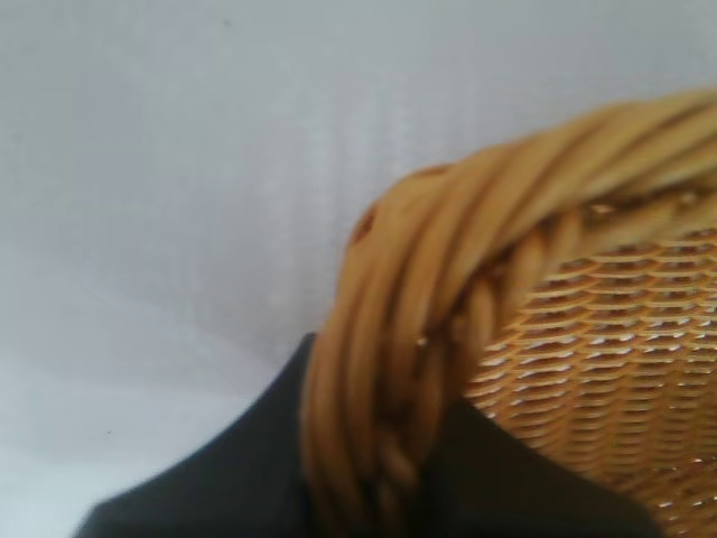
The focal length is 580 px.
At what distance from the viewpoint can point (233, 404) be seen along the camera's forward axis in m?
0.212

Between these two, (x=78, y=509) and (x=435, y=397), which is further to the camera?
(x=78, y=509)

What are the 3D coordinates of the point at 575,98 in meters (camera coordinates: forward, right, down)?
(0.204, 0.073, -0.055)

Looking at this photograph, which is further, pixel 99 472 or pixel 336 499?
pixel 99 472

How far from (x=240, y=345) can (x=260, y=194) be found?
2.19 inches

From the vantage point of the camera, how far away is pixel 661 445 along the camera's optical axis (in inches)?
8.08

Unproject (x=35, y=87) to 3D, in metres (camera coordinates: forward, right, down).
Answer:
(0.156, -0.089, -0.044)

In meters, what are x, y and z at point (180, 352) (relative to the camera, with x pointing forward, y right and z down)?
(0.198, -0.063, 0.034)

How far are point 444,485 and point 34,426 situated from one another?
17.6 cm

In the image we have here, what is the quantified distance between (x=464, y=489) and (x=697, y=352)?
16.2 cm

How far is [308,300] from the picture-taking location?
206mm

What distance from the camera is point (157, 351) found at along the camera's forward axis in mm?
195

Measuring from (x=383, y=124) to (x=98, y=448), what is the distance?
148 mm

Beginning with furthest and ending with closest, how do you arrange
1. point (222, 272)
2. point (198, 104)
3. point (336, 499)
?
point (222, 272), point (198, 104), point (336, 499)

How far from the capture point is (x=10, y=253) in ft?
0.557

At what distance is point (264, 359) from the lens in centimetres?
20.9

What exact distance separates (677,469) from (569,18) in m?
0.163

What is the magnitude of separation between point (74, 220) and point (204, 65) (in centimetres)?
5.9

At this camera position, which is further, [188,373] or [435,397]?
[188,373]

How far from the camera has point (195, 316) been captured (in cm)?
19.5

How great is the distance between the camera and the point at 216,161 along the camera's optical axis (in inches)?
7.01

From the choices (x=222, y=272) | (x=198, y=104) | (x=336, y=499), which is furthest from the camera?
(x=222, y=272)

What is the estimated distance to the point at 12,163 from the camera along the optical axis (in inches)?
6.35
